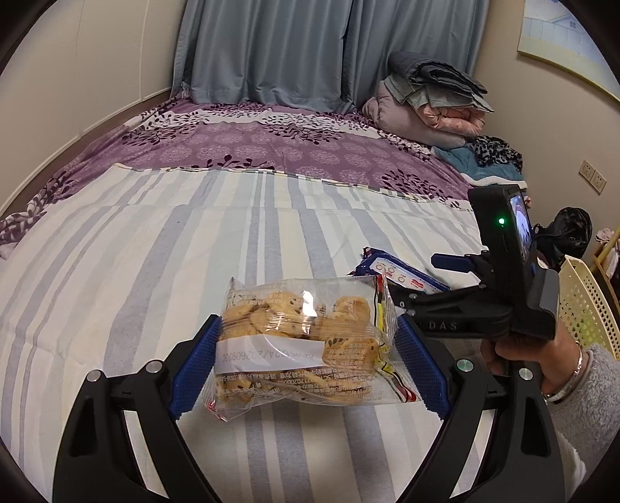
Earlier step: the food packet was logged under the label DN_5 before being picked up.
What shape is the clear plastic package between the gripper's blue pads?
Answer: It is roughly rectangular, with a puffy middle.
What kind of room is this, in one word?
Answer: Bedroom
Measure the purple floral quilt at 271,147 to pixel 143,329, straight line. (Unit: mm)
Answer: Roughly 645 mm in a straight line.
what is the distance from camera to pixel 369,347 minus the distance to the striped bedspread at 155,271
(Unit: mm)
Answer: I'd say -114 mm.
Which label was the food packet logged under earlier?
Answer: The label DN_5
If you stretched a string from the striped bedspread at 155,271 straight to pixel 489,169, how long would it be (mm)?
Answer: That's roughly 1371 mm.
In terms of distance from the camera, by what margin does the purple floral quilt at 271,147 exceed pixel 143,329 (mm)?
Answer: By about 513 mm.
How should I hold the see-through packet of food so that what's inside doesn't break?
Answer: Gently, without squeezing hard
